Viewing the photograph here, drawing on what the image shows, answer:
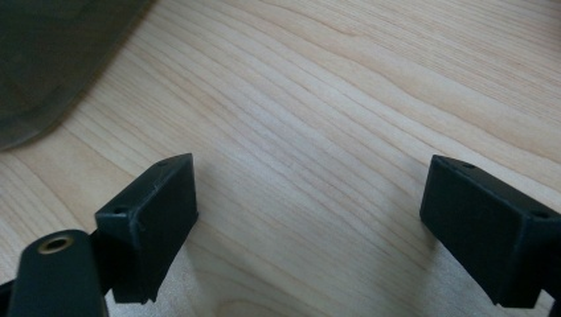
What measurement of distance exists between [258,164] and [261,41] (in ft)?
0.223

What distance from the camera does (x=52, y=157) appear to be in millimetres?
113

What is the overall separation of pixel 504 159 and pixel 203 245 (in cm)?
11.8

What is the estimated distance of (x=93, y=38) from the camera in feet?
0.464

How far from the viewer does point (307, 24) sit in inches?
5.82

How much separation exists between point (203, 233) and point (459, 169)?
0.081 meters

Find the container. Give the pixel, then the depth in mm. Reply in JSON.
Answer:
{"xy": [53, 60], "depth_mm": 134}

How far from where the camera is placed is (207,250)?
0.096m

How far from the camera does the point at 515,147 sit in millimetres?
113

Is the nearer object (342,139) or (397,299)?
(397,299)

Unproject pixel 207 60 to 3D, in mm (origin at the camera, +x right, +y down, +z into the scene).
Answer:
(-35, -47, 136)

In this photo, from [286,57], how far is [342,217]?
8.0cm

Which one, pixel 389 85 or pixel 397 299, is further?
pixel 389 85

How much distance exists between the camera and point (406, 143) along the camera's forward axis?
0.115 metres

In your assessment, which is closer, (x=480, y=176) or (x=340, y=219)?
(x=480, y=176)

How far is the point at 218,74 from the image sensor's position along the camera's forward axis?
0.434ft

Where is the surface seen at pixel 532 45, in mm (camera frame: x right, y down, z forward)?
(123, -55, 140)

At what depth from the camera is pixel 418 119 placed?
4.72 inches
